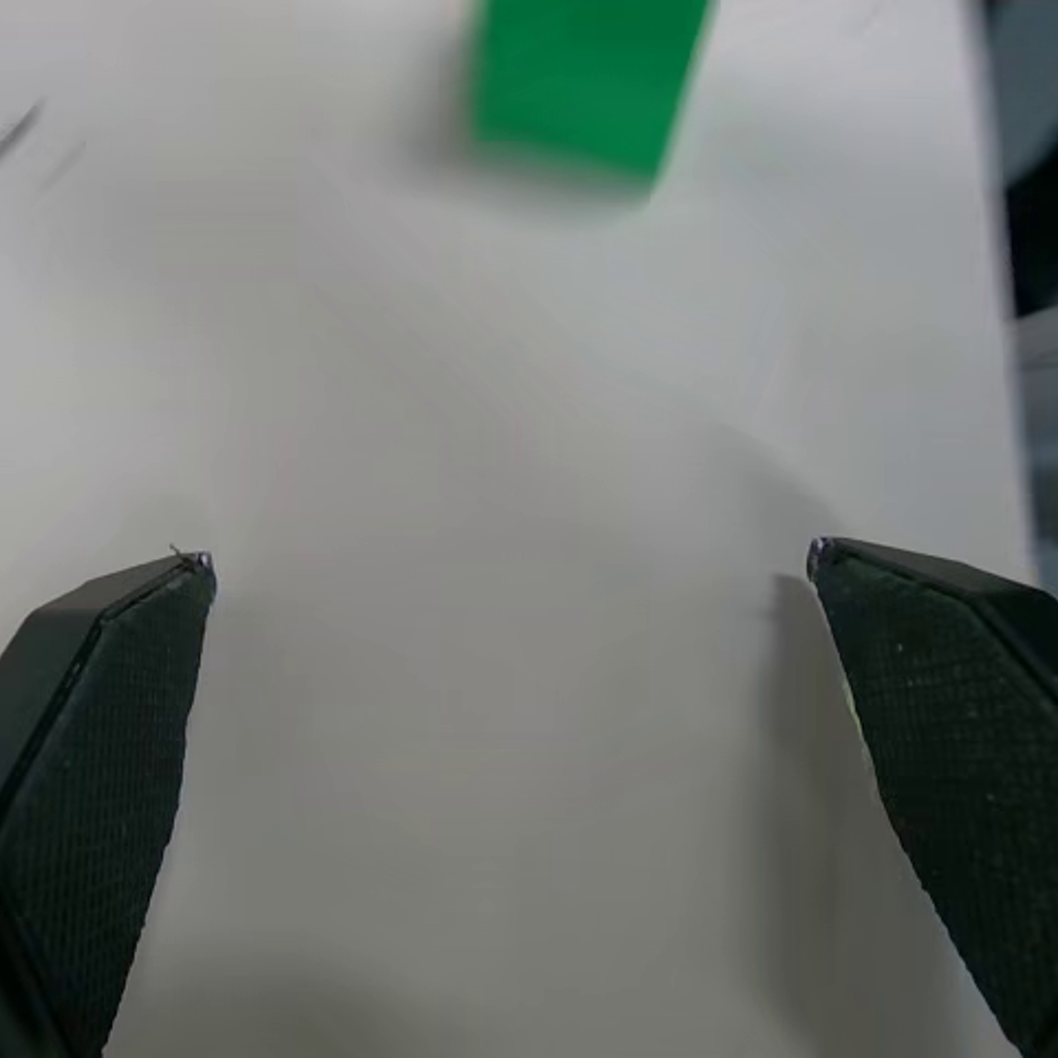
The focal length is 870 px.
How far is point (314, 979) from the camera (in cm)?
8.9
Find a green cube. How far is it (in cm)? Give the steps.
Position in the image: (583, 78)
Opposite edges: (479, 43), (681, 90)
Size in pixels = √((681 - 479)² + (90 - 43)²) = 207 px
Actual size ≈ 2.8 cm
Distance = focal length × actual size / size in pixels = 870 × 2.8 / 207 = 11.8 cm
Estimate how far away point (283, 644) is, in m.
0.107
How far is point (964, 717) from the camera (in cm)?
7.3
